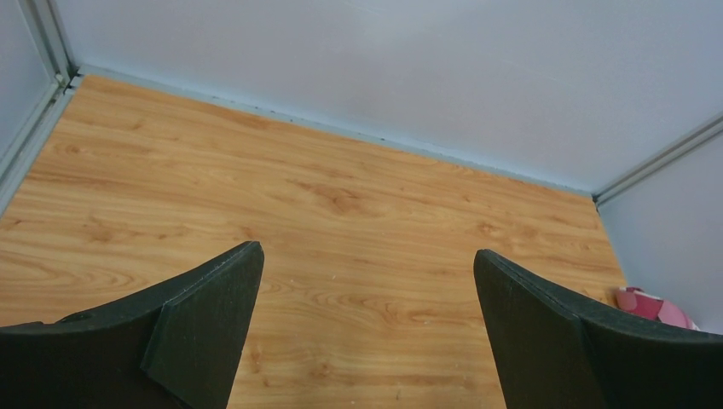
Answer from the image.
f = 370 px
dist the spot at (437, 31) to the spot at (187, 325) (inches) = 23.5
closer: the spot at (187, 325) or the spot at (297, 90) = spot at (187, 325)
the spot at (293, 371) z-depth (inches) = 18.6
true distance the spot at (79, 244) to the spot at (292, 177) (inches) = 12.0
